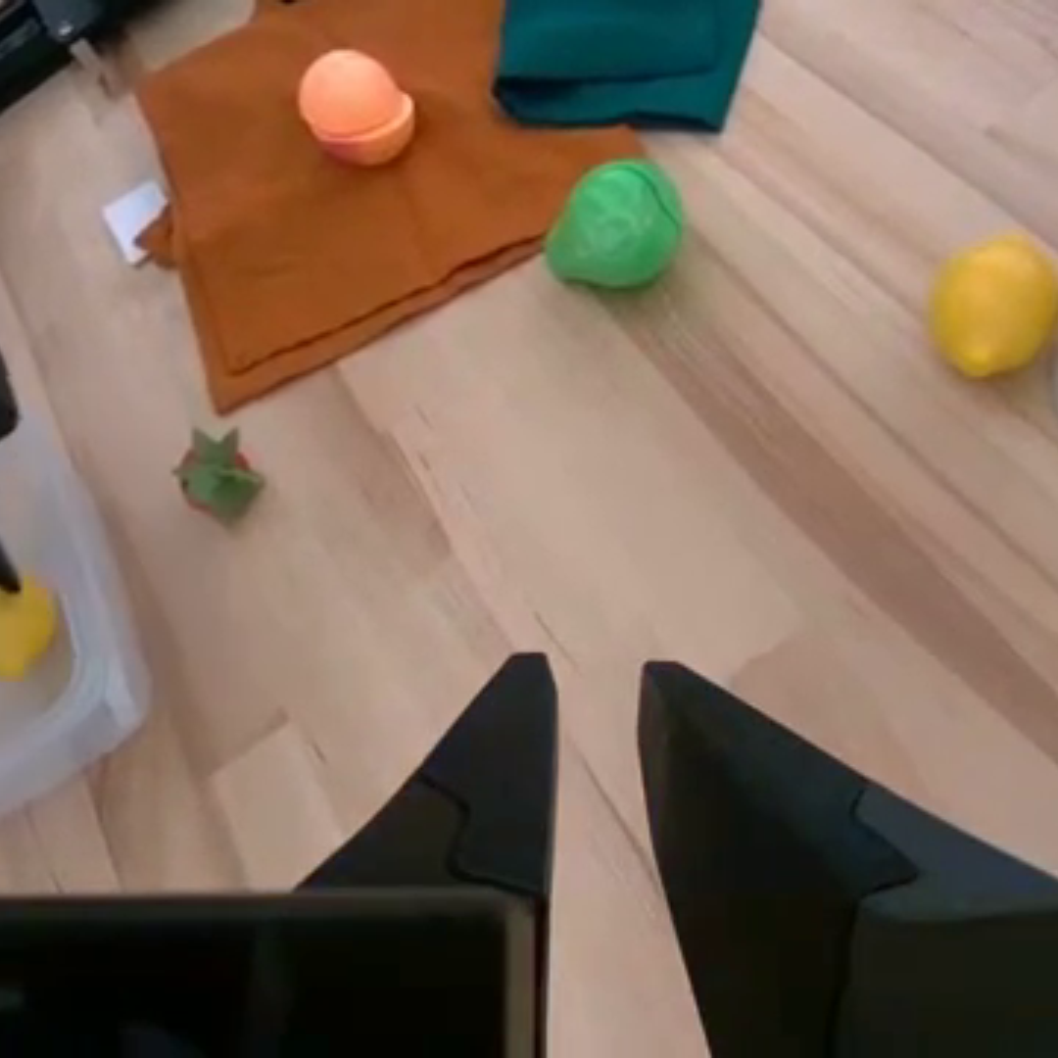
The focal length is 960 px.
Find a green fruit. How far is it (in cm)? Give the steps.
Pixel: (615, 224)
Endpoints: (553, 224), (683, 224)
Apparent size = 683 − 553 = 130 px
Actual size ≈ 5.3 cm
Depth = focal length × actual size ÷ apparent size = 960 × 5.3 ÷ 130 = 39.1 cm
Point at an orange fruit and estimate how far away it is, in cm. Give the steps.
Pixel: (351, 101)
Endpoints: (311, 64), (400, 154)
Apparent size = √((400 − 311)² + (154 − 64)²) = 127 px
Actual size ≈ 5.9 cm
Depth = focal length × actual size ÷ apparent size = 960 × 5.9 ÷ 127 = 44.6 cm
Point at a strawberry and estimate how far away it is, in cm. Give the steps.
Pixel: (218, 468)
Endpoints: (188, 451), (258, 495)
Apparent size = √((258 − 188)² + (495 − 451)²) = 83 px
Actual size ≈ 3.6 cm
Depth = focal length × actual size ÷ apparent size = 960 × 3.6 ÷ 83 = 41.6 cm
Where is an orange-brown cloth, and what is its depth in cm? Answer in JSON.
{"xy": [345, 221], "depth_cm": 47.9}
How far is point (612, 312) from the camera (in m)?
0.41
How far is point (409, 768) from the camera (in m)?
0.36
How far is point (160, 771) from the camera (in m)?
0.39
